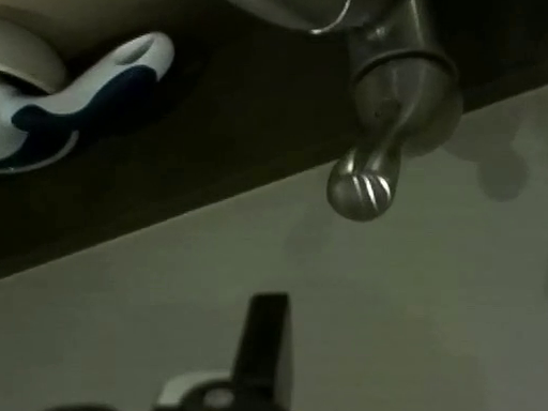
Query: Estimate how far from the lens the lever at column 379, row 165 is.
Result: ~269 mm.
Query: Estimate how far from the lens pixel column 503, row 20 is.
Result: ~428 mm.
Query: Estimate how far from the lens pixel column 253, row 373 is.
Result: ~126 mm.
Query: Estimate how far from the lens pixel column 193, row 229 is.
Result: ~527 mm.
